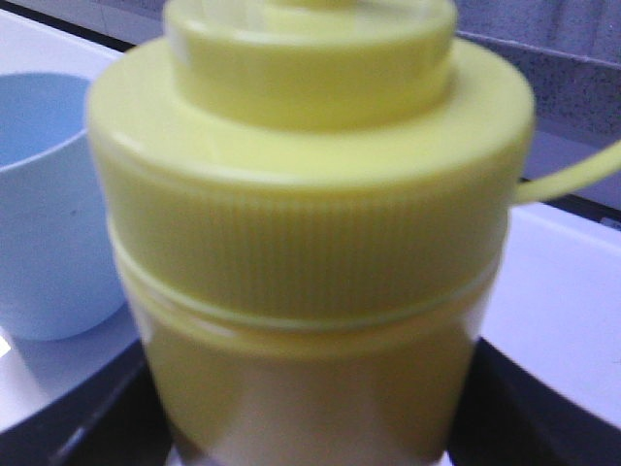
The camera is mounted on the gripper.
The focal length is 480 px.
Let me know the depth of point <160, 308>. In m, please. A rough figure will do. 0.07
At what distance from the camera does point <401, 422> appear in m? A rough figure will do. 0.07
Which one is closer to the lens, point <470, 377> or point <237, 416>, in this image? point <237, 416>
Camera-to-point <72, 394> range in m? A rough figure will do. 0.08
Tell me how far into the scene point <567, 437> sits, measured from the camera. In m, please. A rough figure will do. 0.07
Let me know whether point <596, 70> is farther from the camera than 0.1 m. yes
